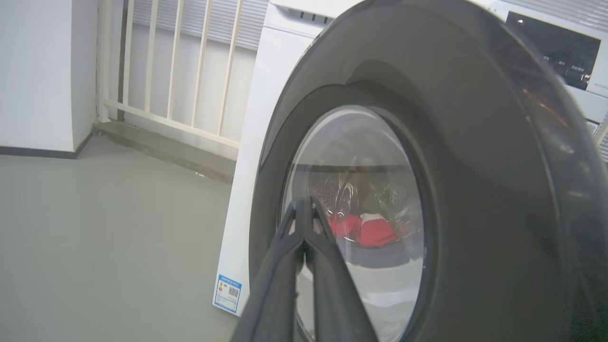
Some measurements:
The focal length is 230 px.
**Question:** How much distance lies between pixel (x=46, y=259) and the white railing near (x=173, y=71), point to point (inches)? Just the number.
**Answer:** 34.2

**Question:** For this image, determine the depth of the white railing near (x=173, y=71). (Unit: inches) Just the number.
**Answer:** 43.0

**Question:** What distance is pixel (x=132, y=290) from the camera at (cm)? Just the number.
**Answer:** 63.4

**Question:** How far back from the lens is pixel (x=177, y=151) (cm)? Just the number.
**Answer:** 121.4

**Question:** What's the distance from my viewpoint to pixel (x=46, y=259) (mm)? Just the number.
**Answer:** 640

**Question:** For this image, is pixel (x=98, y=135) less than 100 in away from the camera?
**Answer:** yes

